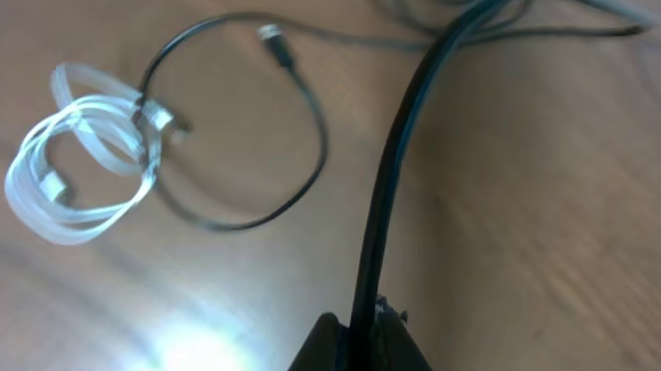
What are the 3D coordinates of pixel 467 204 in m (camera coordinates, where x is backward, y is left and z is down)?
(-0.367, -0.119, 0.016)

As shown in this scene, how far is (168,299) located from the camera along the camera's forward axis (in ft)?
1.13

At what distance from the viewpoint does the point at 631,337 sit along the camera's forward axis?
1.192 ft

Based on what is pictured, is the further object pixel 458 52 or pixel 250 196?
pixel 458 52

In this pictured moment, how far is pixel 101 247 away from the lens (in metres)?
0.34

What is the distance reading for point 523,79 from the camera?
0.38 meters

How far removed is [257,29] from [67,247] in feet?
0.76

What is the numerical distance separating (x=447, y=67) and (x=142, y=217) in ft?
0.94

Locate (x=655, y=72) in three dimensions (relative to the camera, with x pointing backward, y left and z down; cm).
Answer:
(-39.4, -31.3, -10.9)

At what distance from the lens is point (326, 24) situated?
0.38 m

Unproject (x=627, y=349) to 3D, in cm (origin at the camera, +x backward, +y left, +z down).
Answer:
(-36.2, -26.1, 14.4)

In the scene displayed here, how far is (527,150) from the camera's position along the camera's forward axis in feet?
1.23

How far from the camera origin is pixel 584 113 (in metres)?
0.38

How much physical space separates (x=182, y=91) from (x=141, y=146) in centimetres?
5.6

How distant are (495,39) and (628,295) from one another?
10.25 inches

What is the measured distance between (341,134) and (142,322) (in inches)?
8.46

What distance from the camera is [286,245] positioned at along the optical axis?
0.35m

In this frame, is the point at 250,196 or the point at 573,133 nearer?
the point at 250,196

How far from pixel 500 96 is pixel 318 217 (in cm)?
19.6

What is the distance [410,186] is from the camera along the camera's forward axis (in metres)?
0.36
